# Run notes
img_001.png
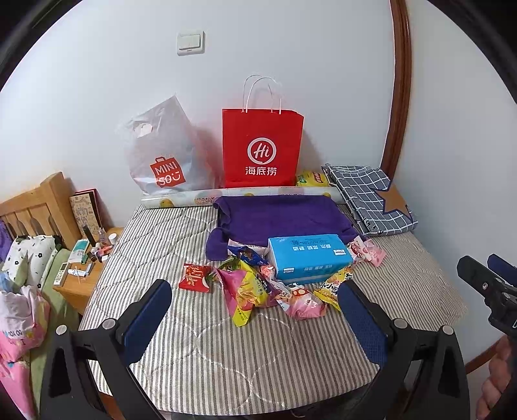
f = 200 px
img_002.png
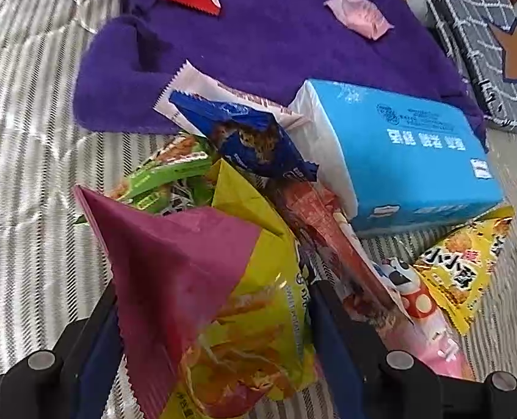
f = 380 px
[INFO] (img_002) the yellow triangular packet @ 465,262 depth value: 22.2 cm
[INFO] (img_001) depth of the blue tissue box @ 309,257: 34.3 cm
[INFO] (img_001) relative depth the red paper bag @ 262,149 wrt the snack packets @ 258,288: 26.2 cm
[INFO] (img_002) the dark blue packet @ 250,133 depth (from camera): 16.1 cm
